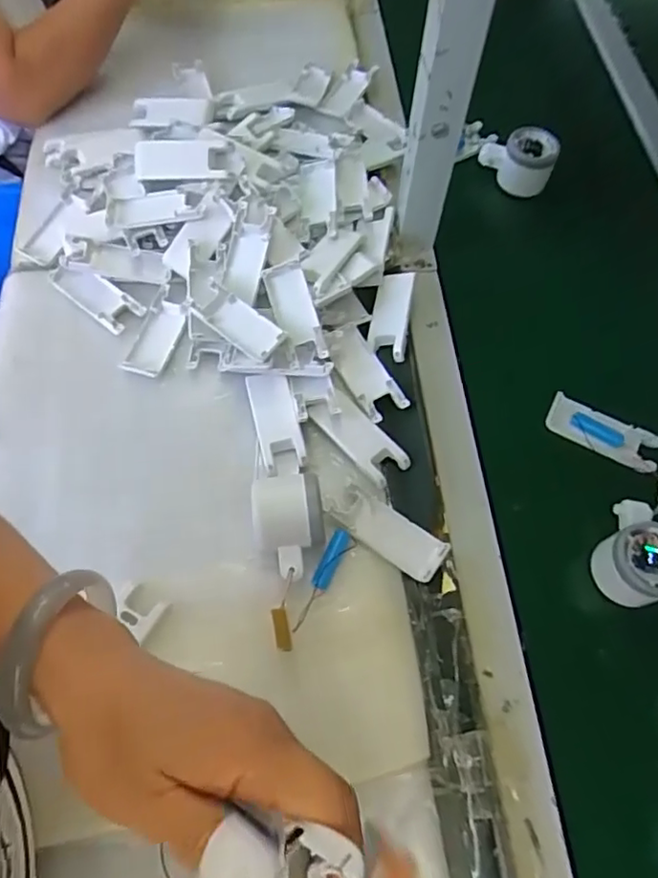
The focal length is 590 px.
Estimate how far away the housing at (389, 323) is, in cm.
59.1
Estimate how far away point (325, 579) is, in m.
0.458
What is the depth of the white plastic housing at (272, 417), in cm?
53.6
